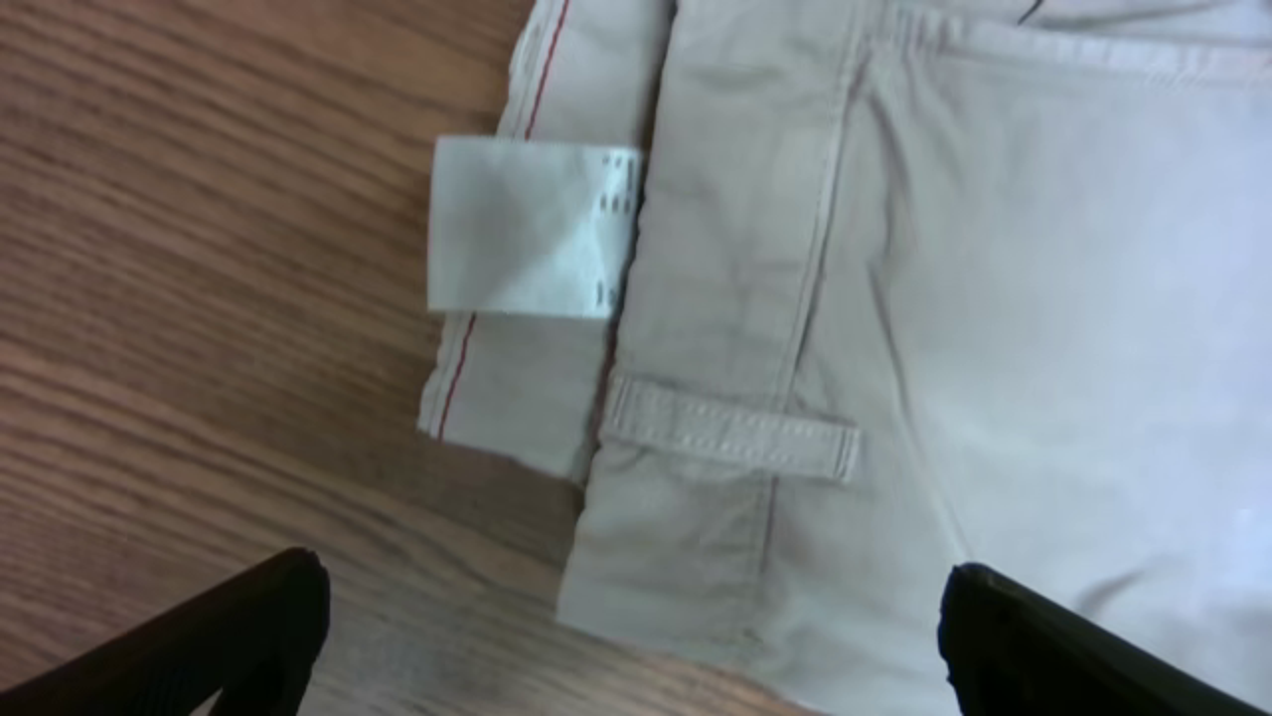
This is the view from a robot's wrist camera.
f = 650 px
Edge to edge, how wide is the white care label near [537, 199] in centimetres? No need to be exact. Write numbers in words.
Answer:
six centimetres
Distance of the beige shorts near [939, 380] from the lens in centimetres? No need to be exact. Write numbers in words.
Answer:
nineteen centimetres
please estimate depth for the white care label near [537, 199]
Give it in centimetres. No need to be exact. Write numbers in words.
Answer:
eighteen centimetres
